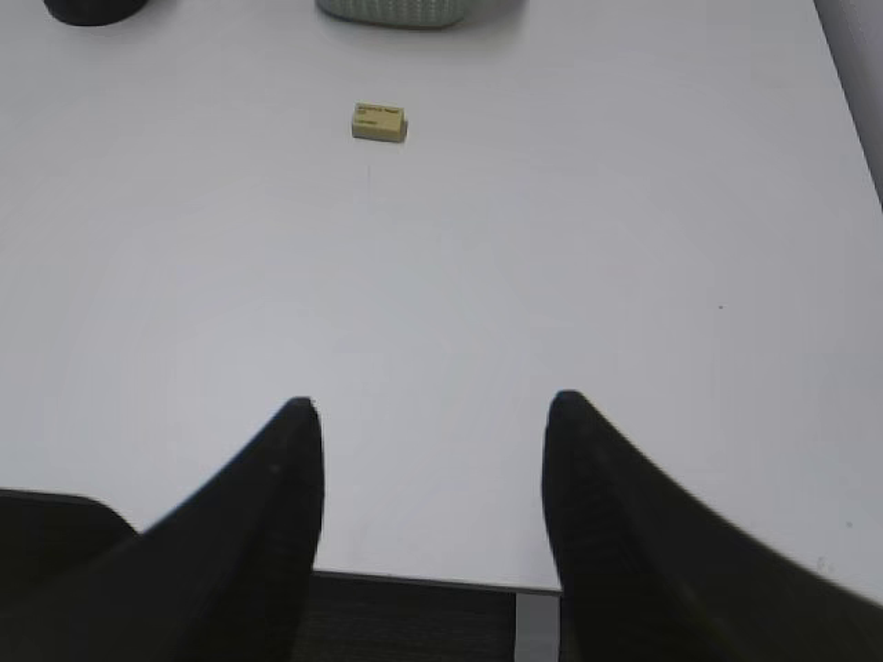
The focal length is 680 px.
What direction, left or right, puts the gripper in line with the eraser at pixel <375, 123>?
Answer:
left
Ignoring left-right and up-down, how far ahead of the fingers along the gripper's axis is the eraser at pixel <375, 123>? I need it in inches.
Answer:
13.6
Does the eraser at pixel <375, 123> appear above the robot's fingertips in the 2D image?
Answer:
yes
